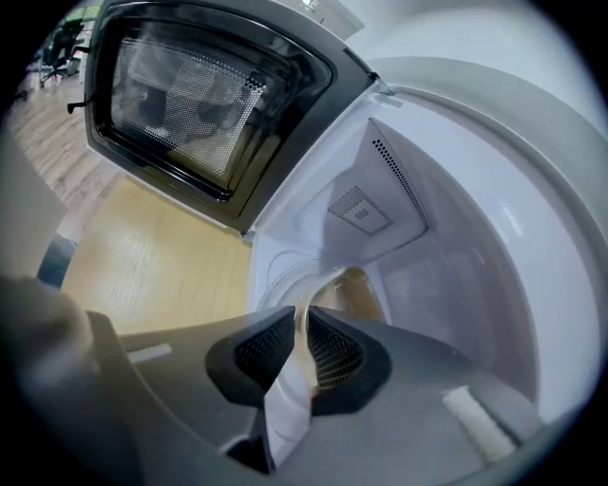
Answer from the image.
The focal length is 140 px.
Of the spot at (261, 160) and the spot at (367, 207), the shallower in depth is the spot at (261, 160).
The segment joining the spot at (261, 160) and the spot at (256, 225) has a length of 9.1 cm.
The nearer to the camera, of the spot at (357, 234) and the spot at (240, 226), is the spot at (240, 226).
